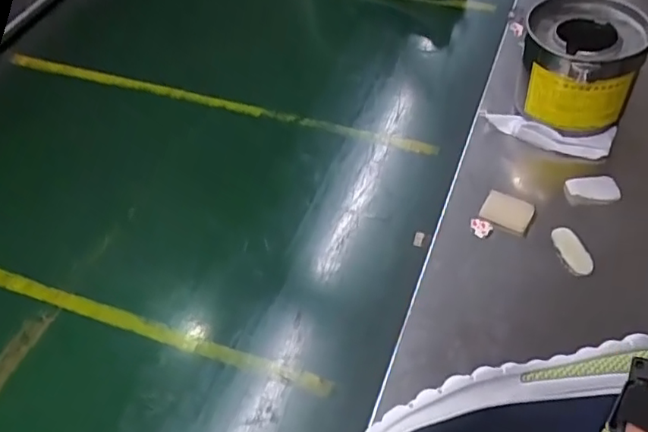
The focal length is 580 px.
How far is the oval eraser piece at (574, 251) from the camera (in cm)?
61.3
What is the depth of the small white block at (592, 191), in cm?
65.7
